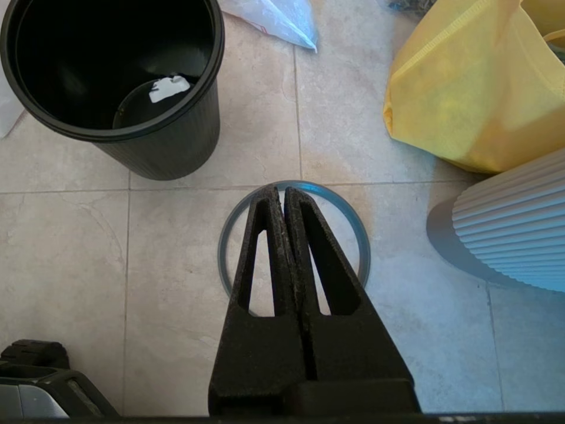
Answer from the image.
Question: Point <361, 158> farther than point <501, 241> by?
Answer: about 7.3 inches

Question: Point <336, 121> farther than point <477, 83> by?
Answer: about 6.7 inches

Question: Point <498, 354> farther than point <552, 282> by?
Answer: about 6.0 inches

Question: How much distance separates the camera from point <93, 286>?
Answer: about 24.1 inches

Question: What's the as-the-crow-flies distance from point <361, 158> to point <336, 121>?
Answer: about 3.2 inches

